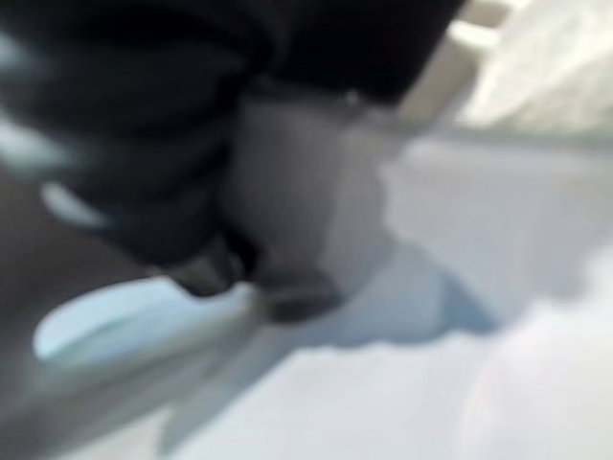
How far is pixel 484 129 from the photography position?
0.285 feet

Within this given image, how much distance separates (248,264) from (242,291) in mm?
15

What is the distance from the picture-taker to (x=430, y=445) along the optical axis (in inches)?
2.91

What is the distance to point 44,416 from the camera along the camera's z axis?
8.8cm

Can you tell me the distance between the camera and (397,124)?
82 millimetres

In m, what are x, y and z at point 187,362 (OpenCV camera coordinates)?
(-0.034, 0.039, 0.099)

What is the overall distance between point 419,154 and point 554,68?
7.6cm

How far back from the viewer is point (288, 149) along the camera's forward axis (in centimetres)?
7.9

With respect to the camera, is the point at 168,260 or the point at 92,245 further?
the point at 92,245

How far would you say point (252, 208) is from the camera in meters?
0.09

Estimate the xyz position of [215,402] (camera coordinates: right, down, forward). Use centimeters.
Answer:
(-2.2, 4.5, 8.6)

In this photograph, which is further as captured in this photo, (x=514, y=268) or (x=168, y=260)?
(x=514, y=268)

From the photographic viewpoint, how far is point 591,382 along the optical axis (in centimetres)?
7.7

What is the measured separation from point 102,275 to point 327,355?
8.5 centimetres

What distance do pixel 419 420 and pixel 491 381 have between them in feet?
0.08

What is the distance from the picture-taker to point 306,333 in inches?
3.89

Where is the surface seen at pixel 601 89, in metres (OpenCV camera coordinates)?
(0.108, -0.054, 0.103)

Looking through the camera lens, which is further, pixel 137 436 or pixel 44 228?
pixel 44 228

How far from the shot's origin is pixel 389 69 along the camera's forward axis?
2.69 inches

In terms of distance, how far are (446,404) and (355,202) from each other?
0.06 meters

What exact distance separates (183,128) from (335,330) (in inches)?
2.87
